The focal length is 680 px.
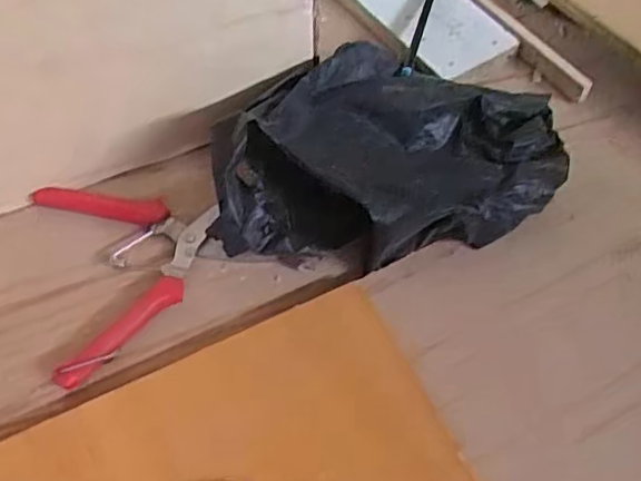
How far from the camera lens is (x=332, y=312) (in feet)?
1.430

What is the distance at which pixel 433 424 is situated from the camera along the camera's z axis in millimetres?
403

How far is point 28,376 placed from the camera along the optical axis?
44.1cm

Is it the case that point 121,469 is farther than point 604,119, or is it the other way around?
point 604,119

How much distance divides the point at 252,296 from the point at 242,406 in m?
0.083

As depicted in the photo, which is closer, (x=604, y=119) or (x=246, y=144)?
(x=246, y=144)

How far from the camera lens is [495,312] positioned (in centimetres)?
43.7

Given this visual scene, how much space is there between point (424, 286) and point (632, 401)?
0.142 metres

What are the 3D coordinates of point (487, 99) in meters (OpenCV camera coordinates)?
(0.120, -0.101, 0.488)

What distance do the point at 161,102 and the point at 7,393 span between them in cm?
22.0

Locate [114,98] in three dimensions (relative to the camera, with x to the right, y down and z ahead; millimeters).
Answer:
(-143, -98, 470)

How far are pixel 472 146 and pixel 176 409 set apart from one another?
0.264 meters

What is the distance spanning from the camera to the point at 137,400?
1.362ft

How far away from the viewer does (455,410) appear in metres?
0.408

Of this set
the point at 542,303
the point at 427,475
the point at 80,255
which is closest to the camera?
the point at 427,475

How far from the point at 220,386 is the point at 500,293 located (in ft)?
0.619

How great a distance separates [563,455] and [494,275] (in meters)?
0.118

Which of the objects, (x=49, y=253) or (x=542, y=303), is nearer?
(x=542, y=303)

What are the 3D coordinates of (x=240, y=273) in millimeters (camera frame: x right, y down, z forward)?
(-56, 23, 474)

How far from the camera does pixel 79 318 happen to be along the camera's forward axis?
45.8cm

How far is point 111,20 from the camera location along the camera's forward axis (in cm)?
41.4

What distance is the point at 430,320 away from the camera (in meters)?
0.434

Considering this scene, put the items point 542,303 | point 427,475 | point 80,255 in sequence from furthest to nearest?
point 80,255 > point 542,303 > point 427,475
